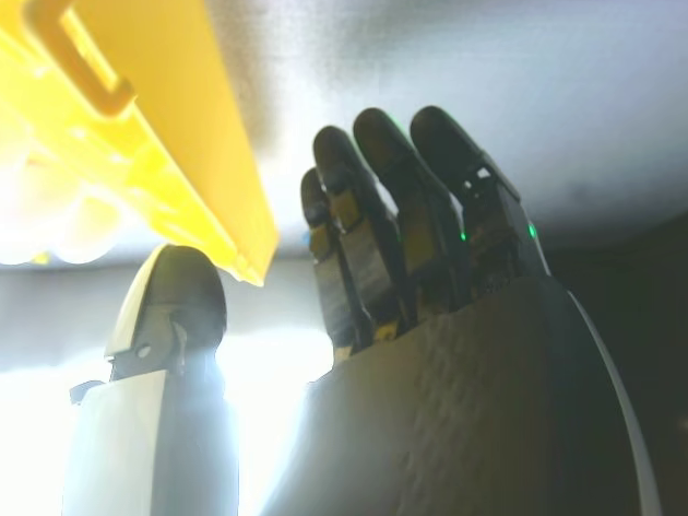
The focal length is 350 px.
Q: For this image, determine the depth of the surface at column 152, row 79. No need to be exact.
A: Close to 85 mm.
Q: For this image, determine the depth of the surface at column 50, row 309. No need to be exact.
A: Close to 417 mm.
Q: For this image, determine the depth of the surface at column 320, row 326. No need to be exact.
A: Close to 401 mm.
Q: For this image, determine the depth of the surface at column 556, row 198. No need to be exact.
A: Close to 304 mm.
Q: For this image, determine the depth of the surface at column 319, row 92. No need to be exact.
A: Close to 179 mm.
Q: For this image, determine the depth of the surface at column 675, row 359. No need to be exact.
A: Close to 367 mm.
